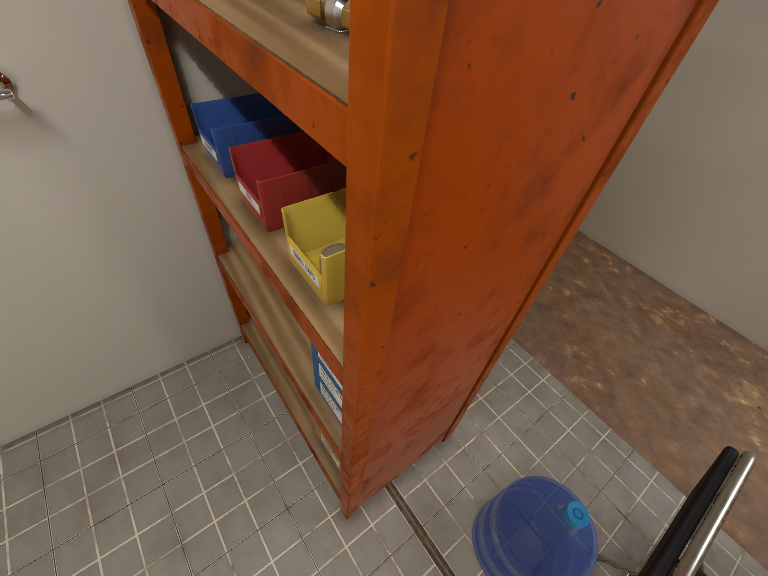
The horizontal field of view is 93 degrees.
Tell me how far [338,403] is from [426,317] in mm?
415

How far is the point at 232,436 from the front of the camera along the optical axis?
1.397m

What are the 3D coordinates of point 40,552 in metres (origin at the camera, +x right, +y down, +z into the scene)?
(-1.054, 0.812, 1.117)

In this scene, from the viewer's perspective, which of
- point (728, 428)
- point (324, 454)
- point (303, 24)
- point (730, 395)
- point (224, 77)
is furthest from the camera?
point (730, 395)

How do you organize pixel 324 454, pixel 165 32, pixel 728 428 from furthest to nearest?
pixel 728 428
pixel 324 454
pixel 165 32

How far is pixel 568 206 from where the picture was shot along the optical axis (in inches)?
23.68

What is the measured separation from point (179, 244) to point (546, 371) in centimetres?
163.4

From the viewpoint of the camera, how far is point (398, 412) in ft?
2.577

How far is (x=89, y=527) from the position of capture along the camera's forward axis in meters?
1.170

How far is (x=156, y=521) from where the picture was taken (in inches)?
47.12

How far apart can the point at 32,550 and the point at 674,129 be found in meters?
3.151

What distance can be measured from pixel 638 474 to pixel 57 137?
7.112ft

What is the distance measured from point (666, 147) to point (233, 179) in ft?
7.234

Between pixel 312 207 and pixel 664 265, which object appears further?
pixel 664 265

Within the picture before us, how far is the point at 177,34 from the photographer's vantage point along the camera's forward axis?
86.7 centimetres

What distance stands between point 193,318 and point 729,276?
2661 millimetres

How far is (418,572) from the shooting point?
3.839 feet

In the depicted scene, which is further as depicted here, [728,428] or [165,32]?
[728,428]

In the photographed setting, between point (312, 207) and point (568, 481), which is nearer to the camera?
point (312, 207)

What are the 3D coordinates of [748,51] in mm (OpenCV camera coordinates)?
(1582, -1026, 1579)

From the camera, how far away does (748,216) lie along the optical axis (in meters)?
1.789

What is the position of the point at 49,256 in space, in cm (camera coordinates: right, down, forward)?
(-92.4, -8.7, 100.5)

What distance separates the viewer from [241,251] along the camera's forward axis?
129.6cm
